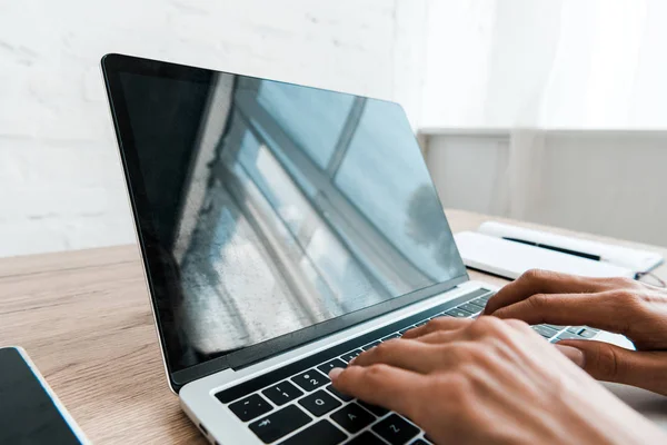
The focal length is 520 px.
(1) Compare the keyboard key at (x=352, y=417) with the white notebook on desk at (x=548, y=253): which one is closer to the camera?
A) the keyboard key B) the white notebook on desk
Solution: A
(2) Please compute the straight-line distance between the keyboard key at (x=352, y=417) and the laptop screen at (x=276, y=207).
A) 0.254 m B) 0.181 m C) 0.128 m D) 0.357 m
Solution: C
(3) What's the range from the camera to the laptop screen at (x=276, y=207)?
A) 0.534 m B) 0.296 m
Solution: B
(4) Checking: how far is the spot at (x=246, y=134) from my camera right now?
A) 0.447 m B) 0.201 m C) 0.300 m
Solution: C
(5) If I'm looking through this camera, how far away is the spot at (x=168, y=297)?
A) 0.238 m B) 0.162 m
Solution: A
(6) Which lies at the greater depth: the spot at (x=195, y=263) or the spot at (x=43, y=141)?
A) the spot at (x=195, y=263) B) the spot at (x=43, y=141)
Solution: B
(7) need distance the white notebook on desk at (x=548, y=253) to the spot at (x=43, y=141)
A) 1.069 m B) 1.891 m C) 0.605 m
Solution: C
